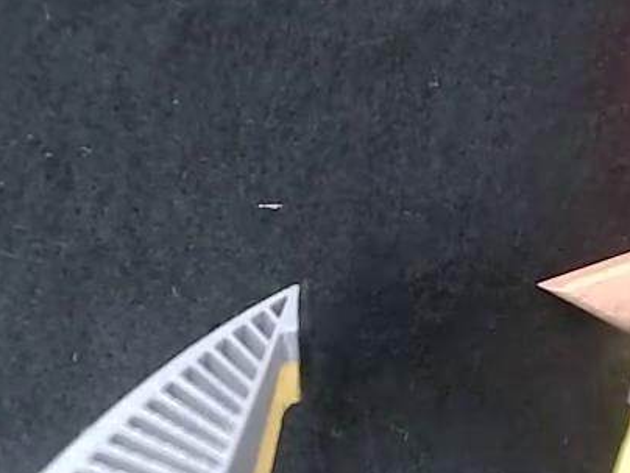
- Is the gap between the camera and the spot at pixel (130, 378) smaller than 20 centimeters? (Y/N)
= Y.
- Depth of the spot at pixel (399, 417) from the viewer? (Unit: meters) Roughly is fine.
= 0.15
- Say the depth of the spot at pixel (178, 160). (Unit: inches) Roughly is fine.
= 6
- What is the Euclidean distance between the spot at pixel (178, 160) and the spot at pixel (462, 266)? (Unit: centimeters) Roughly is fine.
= 6
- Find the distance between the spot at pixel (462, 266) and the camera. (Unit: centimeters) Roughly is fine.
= 14
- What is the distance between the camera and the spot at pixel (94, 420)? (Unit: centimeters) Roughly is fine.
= 14
